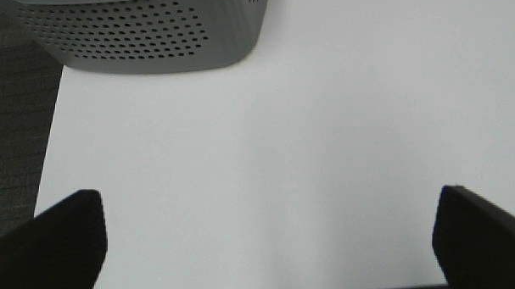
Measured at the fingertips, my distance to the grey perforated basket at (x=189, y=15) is 10.8 inches.
